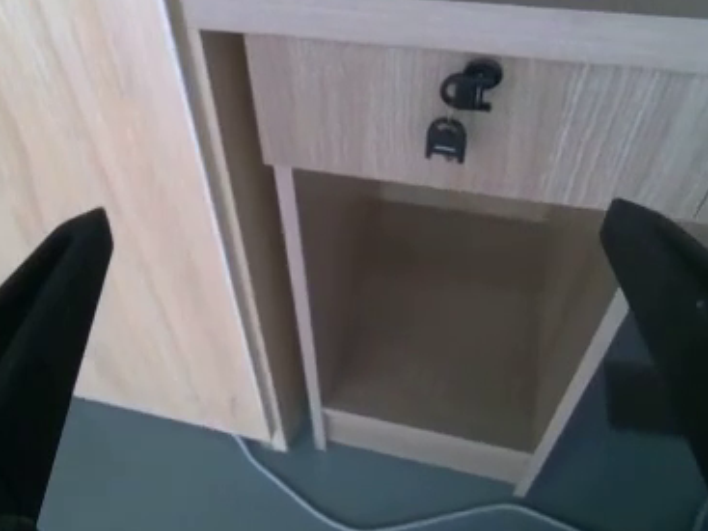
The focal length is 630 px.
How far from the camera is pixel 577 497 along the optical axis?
2.858ft

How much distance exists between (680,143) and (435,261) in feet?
1.829

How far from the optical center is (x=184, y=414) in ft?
2.658

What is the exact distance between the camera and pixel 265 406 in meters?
0.746

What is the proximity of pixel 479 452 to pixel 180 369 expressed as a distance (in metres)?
0.384

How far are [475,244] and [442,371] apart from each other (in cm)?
21.3

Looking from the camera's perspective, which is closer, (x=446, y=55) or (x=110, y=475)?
(x=446, y=55)

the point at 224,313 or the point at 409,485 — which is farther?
the point at 409,485

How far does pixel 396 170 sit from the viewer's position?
0.441 m

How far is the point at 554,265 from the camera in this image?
0.841 metres

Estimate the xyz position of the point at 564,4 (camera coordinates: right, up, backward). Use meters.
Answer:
(0.106, 0.132, -0.326)

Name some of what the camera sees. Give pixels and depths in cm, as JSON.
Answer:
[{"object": "keyed drawer", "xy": [548, 107], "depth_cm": 38.0}, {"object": "open cubby", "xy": [452, 298], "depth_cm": 89.6}, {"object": "black key lock", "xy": [469, 85], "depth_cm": 35.9}]

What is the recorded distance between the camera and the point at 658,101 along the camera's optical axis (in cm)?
36.4

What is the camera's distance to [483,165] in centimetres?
42.1

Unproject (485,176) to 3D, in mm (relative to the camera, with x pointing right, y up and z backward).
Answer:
(87, 59, -428)

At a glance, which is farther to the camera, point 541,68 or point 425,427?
point 425,427

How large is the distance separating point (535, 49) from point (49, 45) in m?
0.306

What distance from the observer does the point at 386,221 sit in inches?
38.30
